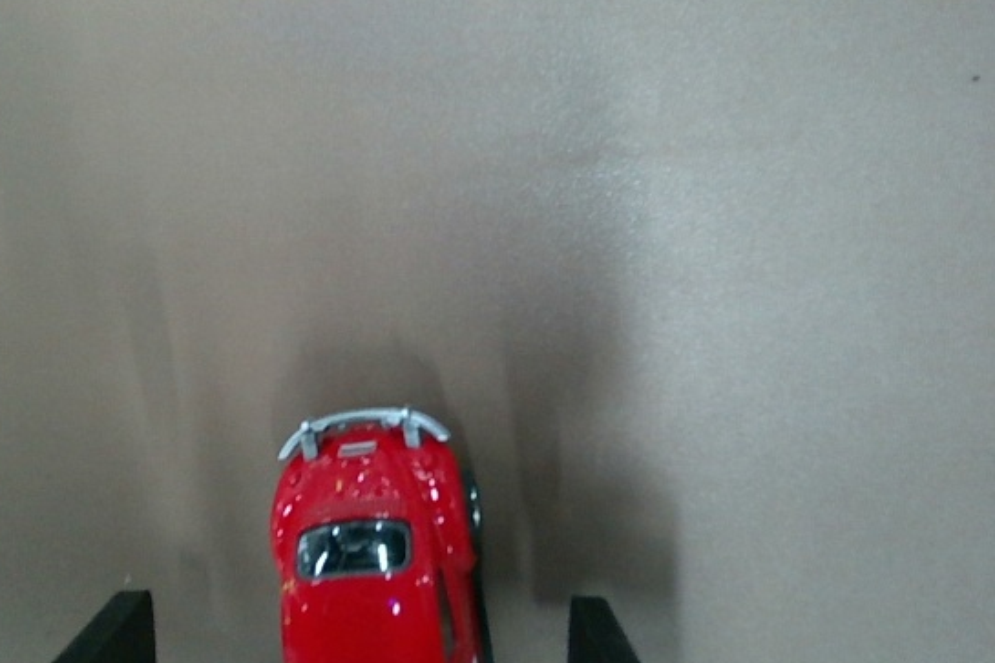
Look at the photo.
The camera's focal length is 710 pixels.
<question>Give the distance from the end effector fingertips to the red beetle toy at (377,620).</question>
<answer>Distance is 29 mm.</answer>
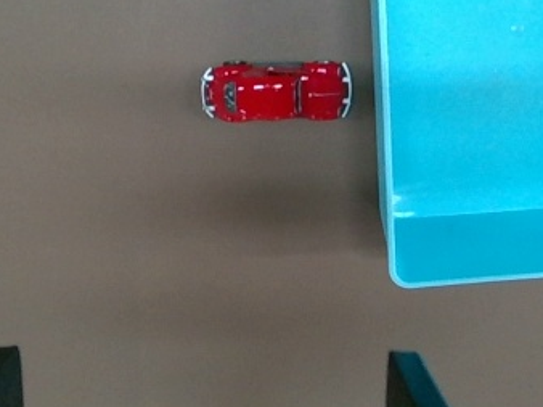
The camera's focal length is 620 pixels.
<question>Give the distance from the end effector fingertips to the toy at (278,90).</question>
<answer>Distance is 312 mm.</answer>
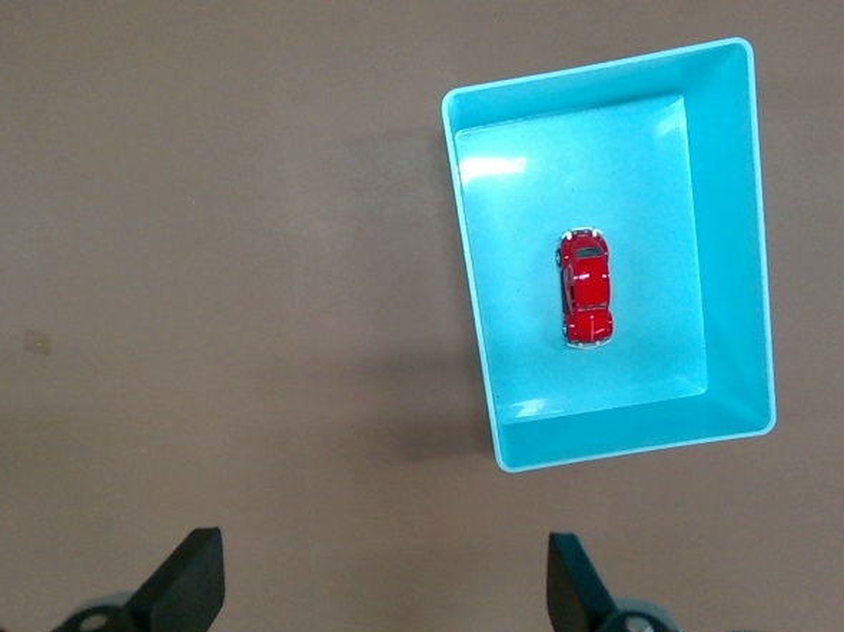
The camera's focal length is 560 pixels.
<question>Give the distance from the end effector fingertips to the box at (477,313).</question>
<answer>Distance is 320 mm.</answer>
